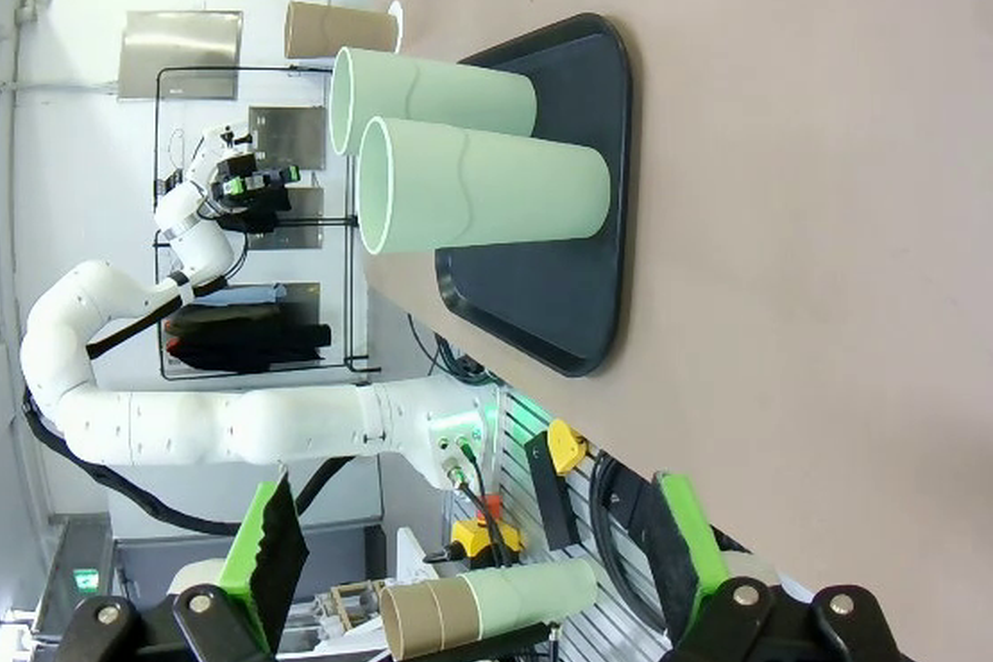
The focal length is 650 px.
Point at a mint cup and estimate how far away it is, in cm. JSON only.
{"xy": [374, 84], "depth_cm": 45.2}
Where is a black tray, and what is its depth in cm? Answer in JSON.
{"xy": [546, 296], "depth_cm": 52.1}
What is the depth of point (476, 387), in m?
0.969
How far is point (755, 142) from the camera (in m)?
0.309
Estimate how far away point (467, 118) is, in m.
0.495
